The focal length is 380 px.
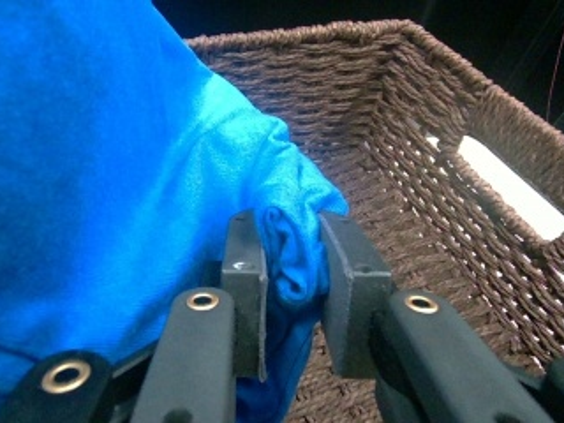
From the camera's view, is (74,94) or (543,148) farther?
(543,148)

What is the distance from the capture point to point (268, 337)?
9.2 cm

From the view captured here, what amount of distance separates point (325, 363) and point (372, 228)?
0.12m

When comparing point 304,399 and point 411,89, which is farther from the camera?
point 411,89

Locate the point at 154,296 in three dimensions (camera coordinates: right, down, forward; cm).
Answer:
(-3.2, 2.1, 9.4)

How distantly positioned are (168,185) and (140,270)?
0.03m

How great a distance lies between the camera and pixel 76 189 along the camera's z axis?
0.09m

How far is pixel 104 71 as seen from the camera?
0.09 m

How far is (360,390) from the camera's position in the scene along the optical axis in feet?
0.73

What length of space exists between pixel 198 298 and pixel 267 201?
3.3cm

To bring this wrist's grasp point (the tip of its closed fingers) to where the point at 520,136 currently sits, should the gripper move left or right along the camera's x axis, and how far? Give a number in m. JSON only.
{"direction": "right", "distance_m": 0.129}

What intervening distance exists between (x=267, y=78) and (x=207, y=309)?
21.9cm

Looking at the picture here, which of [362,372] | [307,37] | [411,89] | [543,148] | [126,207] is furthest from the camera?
[411,89]

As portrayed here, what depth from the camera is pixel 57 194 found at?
0.285ft

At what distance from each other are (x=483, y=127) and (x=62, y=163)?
0.23m

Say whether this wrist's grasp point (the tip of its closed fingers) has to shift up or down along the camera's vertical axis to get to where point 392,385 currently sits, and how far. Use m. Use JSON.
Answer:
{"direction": "down", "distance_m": 0.024}

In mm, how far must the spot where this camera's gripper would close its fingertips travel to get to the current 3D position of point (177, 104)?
59

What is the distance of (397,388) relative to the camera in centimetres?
6.7

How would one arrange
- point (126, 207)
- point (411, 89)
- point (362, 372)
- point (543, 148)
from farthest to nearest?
point (411, 89), point (543, 148), point (126, 207), point (362, 372)

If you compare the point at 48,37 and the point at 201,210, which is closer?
the point at 48,37

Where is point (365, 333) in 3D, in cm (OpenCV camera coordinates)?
(1.6, 2.4, 7.6)

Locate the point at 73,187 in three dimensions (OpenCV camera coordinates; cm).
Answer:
(-5.1, -0.6, 9.0)

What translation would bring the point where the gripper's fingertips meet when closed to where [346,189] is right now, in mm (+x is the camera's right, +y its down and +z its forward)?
(54, -25, 213)

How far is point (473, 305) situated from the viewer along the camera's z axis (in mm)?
268

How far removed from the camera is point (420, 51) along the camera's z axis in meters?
0.27

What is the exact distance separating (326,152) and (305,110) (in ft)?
0.20

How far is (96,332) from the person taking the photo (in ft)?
0.29
